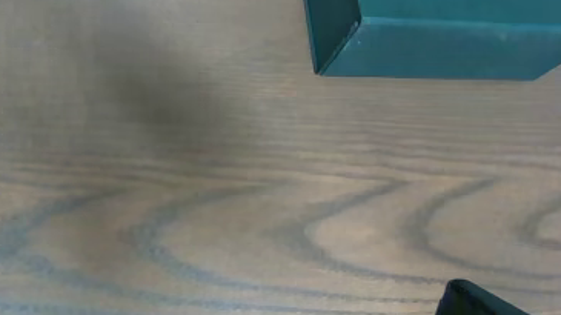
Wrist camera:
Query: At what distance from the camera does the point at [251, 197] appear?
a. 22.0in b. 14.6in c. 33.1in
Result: b
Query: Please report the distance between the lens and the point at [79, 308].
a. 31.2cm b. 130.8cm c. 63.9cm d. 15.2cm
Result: a
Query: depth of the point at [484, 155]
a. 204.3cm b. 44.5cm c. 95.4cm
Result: b
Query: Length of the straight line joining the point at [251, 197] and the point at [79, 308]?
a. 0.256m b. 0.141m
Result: b
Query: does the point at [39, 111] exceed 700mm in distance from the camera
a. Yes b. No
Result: b
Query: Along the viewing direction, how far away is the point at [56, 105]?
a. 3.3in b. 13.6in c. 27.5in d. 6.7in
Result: b
